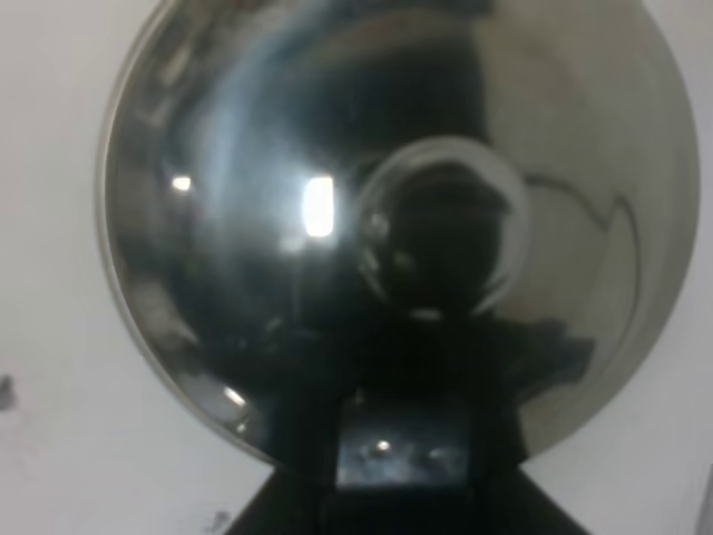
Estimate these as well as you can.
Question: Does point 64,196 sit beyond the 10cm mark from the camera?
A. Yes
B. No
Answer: A

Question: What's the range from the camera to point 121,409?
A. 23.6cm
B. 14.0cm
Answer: A

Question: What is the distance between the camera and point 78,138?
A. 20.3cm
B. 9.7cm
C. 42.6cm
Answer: A

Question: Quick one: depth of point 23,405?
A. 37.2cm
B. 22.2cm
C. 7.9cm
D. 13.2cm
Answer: B

